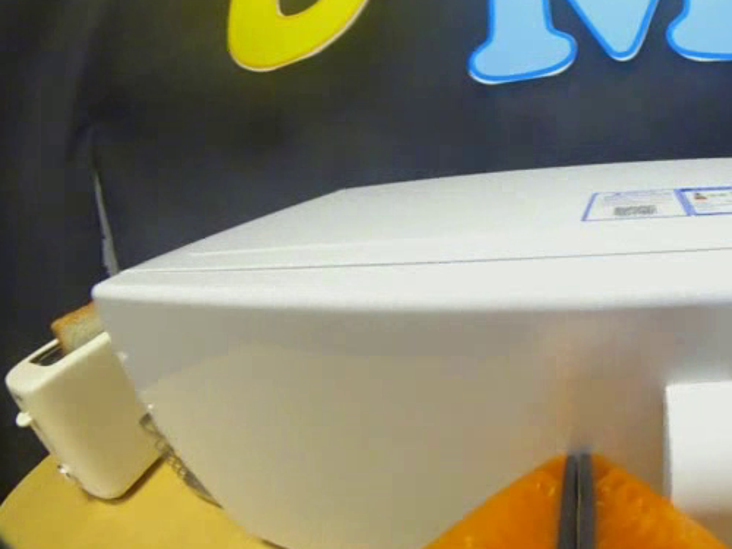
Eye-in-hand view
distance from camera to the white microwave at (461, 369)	5.0 inches
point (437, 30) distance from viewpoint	18.3 inches
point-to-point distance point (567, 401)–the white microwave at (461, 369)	1.2 inches
